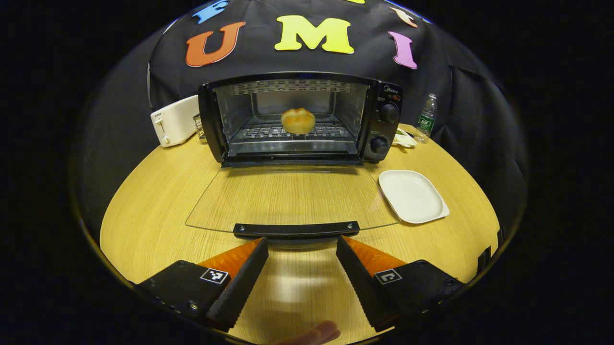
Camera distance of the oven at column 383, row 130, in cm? 22.5
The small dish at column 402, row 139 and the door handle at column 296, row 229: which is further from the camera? small dish
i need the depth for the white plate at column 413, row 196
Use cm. 22.1
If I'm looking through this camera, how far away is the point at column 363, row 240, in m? 0.169
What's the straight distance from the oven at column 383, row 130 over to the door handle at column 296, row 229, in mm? 220
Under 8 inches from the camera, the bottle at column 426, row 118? no
